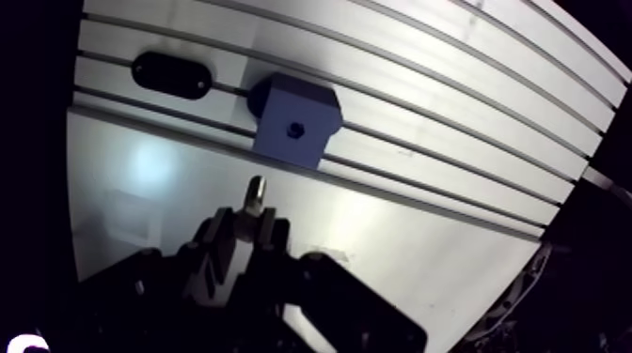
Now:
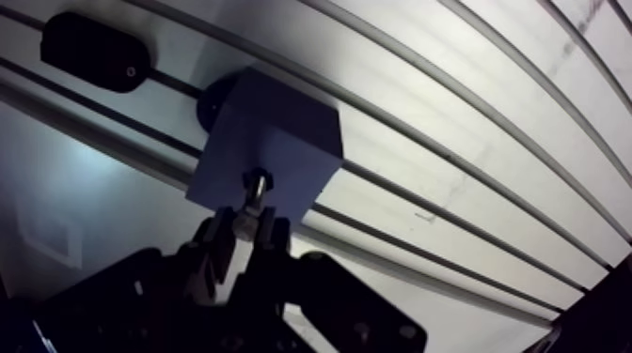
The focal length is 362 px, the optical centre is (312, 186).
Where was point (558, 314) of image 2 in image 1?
[543, 230]
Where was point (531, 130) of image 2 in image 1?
[463, 79]
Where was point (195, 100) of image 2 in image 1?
[245, 98]
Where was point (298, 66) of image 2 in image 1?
[305, 67]
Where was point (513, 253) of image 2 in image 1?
[483, 175]
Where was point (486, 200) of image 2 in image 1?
[446, 134]
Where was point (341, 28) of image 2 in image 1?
[325, 39]
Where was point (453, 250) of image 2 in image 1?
[434, 177]
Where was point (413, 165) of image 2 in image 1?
[388, 117]
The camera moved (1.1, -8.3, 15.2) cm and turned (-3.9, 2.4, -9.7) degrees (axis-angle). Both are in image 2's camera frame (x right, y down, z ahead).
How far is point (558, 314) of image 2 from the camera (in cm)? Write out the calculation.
Match in image 1: (543, 230)
Lens distortion: too large to triangulate
Depth ≈ 42.6 cm
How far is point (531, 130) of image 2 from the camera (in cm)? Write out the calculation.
Match in image 1: (463, 79)
Lens distortion: too large to triangulate
Depth ≈ 26.1 cm
